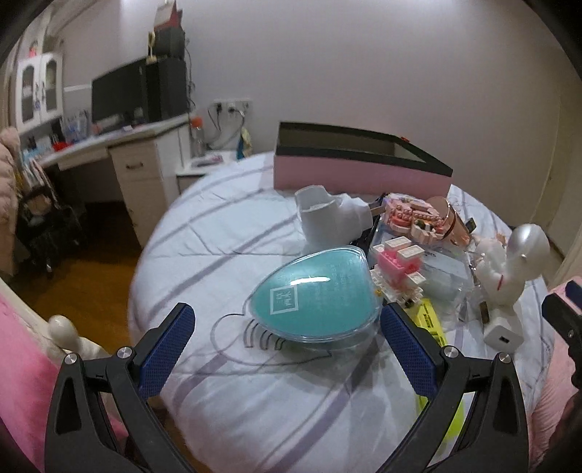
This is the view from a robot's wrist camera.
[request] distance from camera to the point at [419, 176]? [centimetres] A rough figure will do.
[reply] The point at [419, 176] sits about 27 centimetres away.
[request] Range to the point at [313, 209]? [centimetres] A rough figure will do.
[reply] The depth is 14 centimetres.
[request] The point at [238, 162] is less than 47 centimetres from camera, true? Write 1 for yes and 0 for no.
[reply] 1
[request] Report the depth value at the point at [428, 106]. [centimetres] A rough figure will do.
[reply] 109 centimetres from the camera.
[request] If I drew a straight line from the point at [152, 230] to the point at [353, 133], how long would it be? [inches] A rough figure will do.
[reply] The distance is about 44 inches.
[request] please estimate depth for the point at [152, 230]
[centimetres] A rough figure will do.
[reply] About 110 centimetres.
